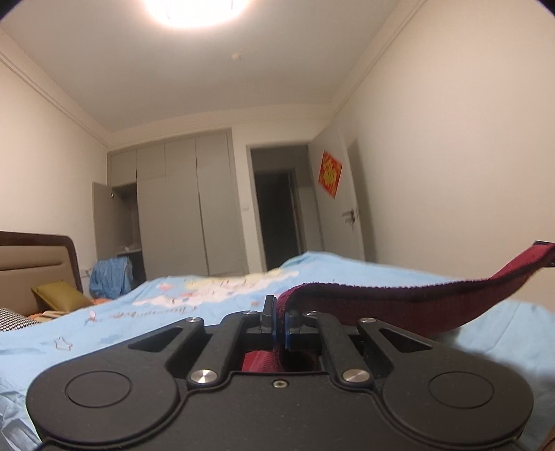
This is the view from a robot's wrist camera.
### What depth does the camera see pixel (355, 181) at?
Roughly 313 cm from the viewpoint.

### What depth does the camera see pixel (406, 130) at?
Roughly 200 cm from the viewpoint.

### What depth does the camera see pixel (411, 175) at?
Roughly 208 cm from the viewpoint.

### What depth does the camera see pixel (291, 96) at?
Roughly 312 cm from the viewpoint.

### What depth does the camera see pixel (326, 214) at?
Roughly 317 cm from the viewpoint.

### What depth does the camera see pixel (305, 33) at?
Roughly 188 cm from the viewpoint.

